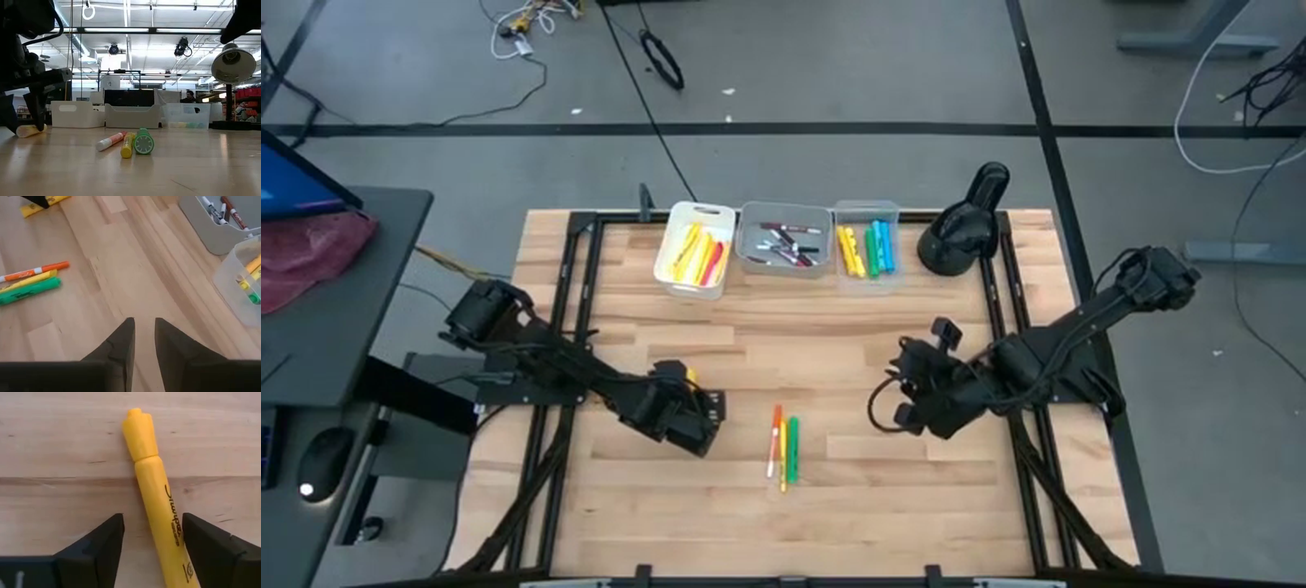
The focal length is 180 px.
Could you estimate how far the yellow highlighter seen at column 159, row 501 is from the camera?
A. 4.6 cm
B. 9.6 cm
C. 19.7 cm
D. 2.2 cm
B
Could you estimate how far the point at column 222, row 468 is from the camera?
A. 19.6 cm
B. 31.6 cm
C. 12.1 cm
C
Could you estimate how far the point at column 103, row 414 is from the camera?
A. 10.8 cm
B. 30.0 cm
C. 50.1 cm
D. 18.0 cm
A
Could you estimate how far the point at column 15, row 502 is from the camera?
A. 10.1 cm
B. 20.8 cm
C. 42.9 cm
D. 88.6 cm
A
